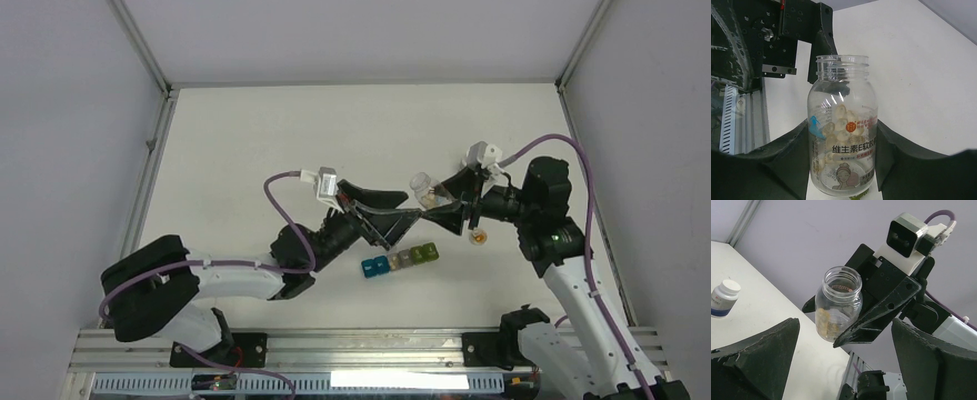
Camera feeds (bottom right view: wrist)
From the wrist camera view, how far is the blue label at (719,312) from the fingertips? I need it in metres. A rough figure will do. Tell me briefly.
Answer: Estimated at 0.37 m.
